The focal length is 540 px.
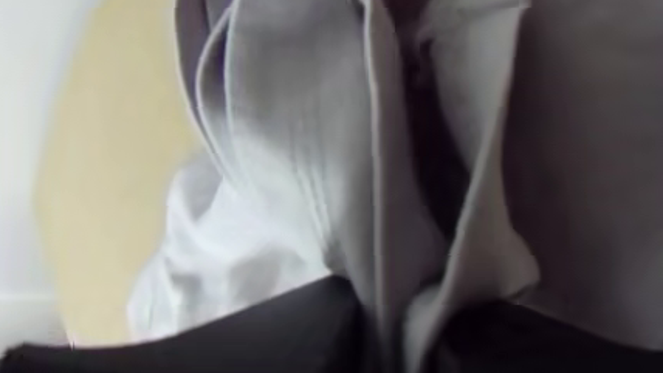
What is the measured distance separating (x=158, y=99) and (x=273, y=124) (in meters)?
0.212

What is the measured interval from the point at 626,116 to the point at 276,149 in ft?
0.223

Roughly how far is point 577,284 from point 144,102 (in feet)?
0.892

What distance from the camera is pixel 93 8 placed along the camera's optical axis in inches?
14.67

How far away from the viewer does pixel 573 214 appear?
9.8 cm

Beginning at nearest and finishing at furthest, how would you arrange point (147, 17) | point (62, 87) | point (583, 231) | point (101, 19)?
point (583, 231) < point (147, 17) < point (101, 19) < point (62, 87)

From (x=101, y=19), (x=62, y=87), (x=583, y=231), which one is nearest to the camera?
(x=583, y=231)

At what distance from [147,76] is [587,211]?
0.880ft

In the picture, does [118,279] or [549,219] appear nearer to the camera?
[549,219]

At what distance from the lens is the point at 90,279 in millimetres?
433

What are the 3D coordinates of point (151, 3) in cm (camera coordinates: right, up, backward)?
(-10.9, 10.5, -29.2)

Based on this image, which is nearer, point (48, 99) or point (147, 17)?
point (147, 17)

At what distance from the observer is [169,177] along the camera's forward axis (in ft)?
0.949

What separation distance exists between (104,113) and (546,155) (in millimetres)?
335

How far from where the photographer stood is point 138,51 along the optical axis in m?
0.308

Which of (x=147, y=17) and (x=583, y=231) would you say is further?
(x=147, y=17)

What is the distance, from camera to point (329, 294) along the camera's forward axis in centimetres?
8.3

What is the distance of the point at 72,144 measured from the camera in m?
0.429

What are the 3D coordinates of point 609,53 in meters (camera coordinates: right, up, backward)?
(0.054, 0.025, -0.092)

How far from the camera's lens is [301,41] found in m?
0.105

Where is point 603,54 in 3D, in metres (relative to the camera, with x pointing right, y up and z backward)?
(0.053, 0.025, -0.093)

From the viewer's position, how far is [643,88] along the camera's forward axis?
89mm

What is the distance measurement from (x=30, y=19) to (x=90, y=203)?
0.505 ft
